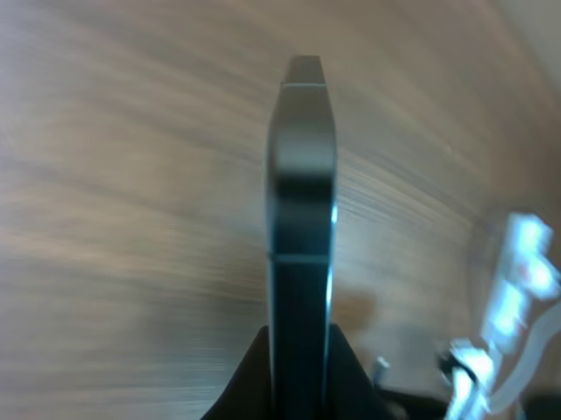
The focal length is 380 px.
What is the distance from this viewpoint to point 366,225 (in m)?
0.38

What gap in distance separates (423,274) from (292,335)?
0.43 meters

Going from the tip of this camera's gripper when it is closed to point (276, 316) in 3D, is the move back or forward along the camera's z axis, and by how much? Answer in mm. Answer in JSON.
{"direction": "back", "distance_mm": 34}

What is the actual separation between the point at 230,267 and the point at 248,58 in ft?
0.53

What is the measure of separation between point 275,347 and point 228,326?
27.0 cm

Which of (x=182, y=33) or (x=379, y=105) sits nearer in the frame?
(x=182, y=33)

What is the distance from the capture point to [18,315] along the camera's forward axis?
0.24 meters

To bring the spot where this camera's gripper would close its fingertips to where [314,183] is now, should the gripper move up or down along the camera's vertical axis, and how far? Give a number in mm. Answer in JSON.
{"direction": "up", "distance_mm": 38}

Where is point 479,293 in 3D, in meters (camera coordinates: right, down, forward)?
(0.294, 0.123, 0.542)

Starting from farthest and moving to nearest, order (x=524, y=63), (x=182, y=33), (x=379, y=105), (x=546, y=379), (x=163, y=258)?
(x=546, y=379) → (x=524, y=63) → (x=379, y=105) → (x=163, y=258) → (x=182, y=33)

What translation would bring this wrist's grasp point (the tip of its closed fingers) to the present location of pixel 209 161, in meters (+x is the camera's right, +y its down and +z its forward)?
(-0.056, -0.070, 0.188)

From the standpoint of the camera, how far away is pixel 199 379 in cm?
31.4

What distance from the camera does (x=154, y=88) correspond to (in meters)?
0.25

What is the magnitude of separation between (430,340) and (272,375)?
0.49m

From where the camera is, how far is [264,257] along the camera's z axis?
325 millimetres

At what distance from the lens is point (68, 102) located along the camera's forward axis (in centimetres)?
23.0

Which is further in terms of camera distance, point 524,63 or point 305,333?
point 524,63

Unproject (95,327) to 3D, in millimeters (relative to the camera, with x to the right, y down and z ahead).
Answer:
(-125, 80, 262)

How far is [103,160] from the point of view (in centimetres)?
24.5

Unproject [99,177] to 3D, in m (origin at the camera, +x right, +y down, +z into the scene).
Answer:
(-0.115, -0.020, 0.246)

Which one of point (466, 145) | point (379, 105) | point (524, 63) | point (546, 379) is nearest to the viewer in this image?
point (379, 105)

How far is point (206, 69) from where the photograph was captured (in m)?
0.27

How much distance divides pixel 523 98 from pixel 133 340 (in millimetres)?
555

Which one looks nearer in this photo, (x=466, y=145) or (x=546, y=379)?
(x=466, y=145)

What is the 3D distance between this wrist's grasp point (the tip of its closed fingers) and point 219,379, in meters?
0.26

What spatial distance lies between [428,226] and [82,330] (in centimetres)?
36.3

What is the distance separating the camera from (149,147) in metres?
0.26
